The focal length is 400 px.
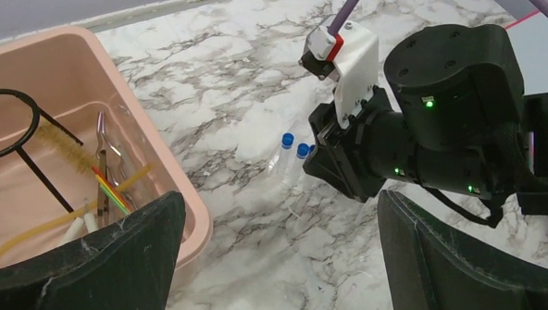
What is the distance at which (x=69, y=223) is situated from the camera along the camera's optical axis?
46.5cm

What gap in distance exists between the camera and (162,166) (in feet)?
1.186

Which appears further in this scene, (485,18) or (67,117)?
(485,18)

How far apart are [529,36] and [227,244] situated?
55.4cm

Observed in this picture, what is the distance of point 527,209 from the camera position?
0.245 meters

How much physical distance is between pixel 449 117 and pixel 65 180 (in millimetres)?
433

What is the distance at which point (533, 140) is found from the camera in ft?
0.801

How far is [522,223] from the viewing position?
1.619 feet

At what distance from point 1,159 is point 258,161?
11.79 inches

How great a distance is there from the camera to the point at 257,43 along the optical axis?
640 millimetres

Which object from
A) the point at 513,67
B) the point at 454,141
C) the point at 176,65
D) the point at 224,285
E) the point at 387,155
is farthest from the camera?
the point at 176,65

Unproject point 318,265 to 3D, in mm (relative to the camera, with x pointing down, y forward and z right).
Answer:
(125, 456, 52)

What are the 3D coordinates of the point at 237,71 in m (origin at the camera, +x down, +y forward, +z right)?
(-0.125, 0.605, -0.053)

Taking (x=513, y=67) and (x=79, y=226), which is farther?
(x=79, y=226)

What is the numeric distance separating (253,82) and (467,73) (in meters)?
0.411

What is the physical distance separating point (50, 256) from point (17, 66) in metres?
0.412

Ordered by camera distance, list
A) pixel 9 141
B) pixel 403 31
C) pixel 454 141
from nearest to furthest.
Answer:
pixel 454 141, pixel 9 141, pixel 403 31

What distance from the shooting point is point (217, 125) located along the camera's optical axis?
0.551 metres

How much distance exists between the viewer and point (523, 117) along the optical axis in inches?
9.36

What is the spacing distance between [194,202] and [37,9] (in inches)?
18.75

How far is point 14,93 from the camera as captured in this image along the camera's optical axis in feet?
1.324

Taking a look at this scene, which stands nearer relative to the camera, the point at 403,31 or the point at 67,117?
the point at 67,117

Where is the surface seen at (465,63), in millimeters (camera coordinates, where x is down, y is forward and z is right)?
(-51, 214, 106)
